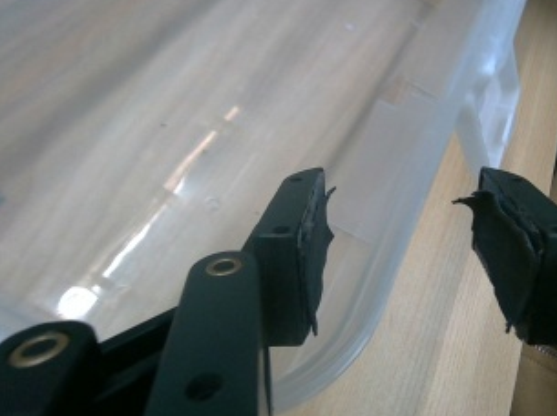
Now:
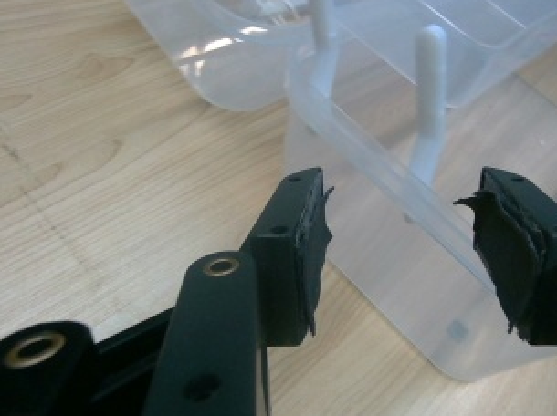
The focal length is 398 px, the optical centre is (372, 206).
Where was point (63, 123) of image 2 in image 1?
out of view
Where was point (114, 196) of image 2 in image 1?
out of view
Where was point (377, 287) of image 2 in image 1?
[101, 309]
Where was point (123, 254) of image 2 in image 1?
out of view
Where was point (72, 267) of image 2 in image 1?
out of view
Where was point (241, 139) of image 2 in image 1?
out of view
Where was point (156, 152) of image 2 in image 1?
out of view
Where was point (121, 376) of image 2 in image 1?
on the gripper
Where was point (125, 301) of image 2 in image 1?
out of view
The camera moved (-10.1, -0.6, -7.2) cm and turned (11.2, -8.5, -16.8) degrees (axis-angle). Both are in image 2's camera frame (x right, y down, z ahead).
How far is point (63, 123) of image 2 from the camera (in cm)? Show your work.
In image 1: out of view, so can't triangulate
Depth ≈ 24.1 cm
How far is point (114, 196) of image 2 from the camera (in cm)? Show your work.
In image 1: out of view, so can't triangulate
Depth ≈ 22.5 cm
